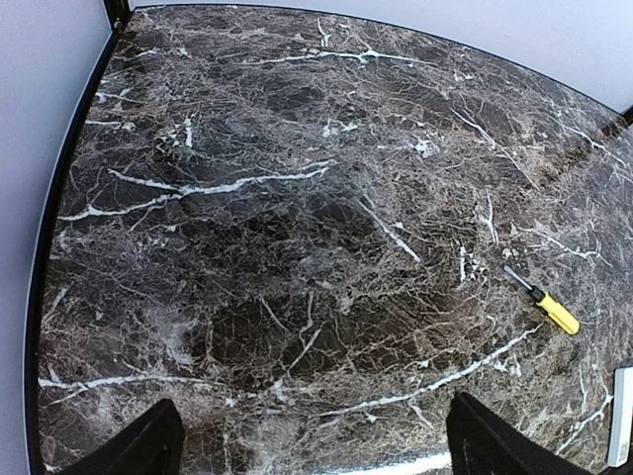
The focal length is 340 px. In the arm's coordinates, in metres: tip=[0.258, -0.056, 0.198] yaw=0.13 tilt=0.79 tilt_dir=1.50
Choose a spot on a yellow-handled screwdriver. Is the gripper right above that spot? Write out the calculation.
Yellow-handled screwdriver: at (557, 312)
Going straight down, the gripper lands at: (271, 380)
Offset right in the image ≈ 0.331 m
Offset up in the image ≈ 0.046 m
Image right, in the arm's axes = (cos(yaw), sin(yaw)) = (cos(0.13), sin(0.13)) = (0.992, 0.130)
Image up, in the arm's axes = (-sin(yaw), cos(yaw)) = (-0.130, 0.992)
Move = offset right × image right + offset up × image up = 0.331 × (0.992, 0.130) + 0.046 × (-0.130, 0.992) = (0.322, 0.089) m
Goal = tip + move = (0.258, -0.056) + (0.322, 0.089) = (0.580, 0.033) m
Distance to move = √(0.322² + 0.089²) = 0.334 m
Lined up (within 0.02 m)? 0.334 ≥ 0.02, so no
